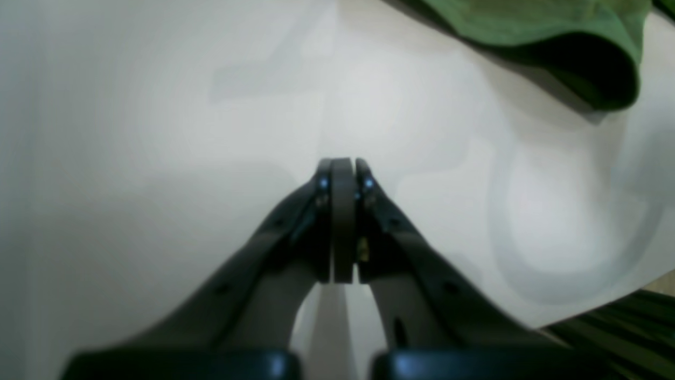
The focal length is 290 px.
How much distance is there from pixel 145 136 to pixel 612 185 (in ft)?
0.74

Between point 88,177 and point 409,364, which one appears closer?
point 409,364

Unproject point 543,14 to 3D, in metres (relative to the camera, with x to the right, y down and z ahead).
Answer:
(0.100, -0.086, 0.140)

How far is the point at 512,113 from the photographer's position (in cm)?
14.2

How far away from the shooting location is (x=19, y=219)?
0.13 meters

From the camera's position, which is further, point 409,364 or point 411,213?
point 411,213

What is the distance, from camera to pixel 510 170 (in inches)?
5.56

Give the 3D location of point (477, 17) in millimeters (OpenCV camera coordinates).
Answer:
(67, -82, 138)

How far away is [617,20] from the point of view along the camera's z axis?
0.473ft

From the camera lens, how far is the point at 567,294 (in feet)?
0.47

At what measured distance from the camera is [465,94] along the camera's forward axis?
0.461ft

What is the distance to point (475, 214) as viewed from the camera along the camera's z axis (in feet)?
0.46

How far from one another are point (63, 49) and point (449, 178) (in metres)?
0.18

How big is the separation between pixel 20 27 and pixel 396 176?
0.595 feet

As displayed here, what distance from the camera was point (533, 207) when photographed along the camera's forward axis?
141 millimetres

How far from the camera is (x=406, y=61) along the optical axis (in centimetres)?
13.9

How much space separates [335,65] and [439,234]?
93mm

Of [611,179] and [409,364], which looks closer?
[409,364]

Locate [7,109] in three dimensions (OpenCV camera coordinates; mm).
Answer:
(-146, -35, 128)

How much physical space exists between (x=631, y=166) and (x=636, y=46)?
62 millimetres

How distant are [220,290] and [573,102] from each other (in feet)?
0.58
